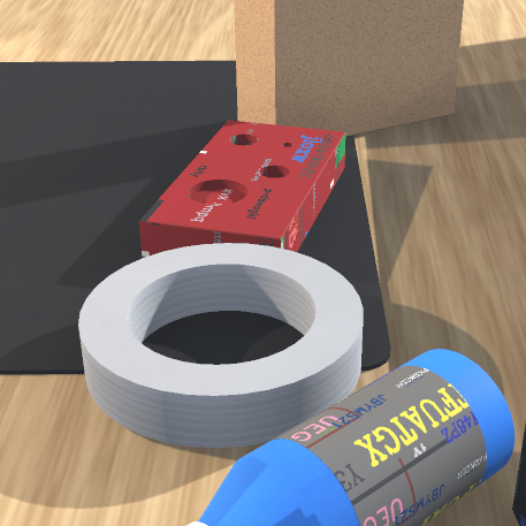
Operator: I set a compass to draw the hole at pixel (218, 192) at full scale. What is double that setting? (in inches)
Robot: 1.2 inches
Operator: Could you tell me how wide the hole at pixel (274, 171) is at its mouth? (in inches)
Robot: 0.6 inches
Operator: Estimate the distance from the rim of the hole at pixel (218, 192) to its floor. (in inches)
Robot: 0.2 inches
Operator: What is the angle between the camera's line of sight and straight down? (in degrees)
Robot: 61 degrees
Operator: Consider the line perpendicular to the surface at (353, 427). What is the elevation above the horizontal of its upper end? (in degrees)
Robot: 86 degrees
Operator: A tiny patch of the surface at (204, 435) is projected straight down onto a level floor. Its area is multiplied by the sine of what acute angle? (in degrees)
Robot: 0 degrees
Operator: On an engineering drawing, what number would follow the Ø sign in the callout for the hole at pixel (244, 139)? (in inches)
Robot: 0.6 inches
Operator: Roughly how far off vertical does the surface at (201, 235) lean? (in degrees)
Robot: 1 degree
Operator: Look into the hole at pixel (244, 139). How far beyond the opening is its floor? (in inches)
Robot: 0.2 inches
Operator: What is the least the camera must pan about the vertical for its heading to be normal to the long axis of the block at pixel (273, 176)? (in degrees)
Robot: 73 degrees
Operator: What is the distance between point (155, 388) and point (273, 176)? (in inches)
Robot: 8.0 inches
